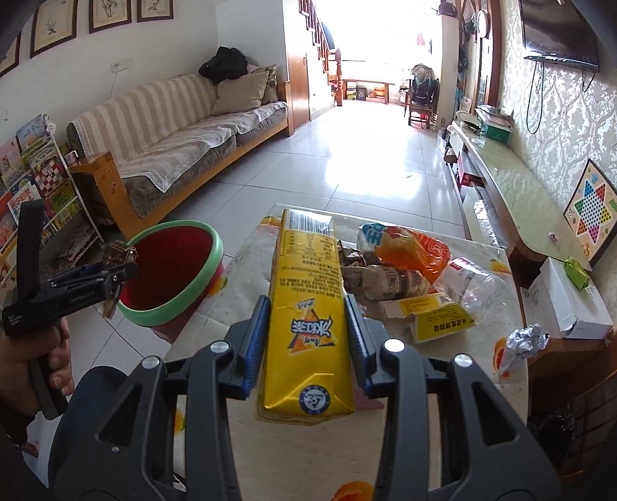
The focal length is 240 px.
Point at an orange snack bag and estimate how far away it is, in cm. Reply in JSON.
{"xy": [399, 247], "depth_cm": 28.7}
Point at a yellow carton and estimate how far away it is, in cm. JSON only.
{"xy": [434, 315], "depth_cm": 25.2}
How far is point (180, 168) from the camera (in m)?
1.067
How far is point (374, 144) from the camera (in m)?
2.016
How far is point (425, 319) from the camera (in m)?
0.250
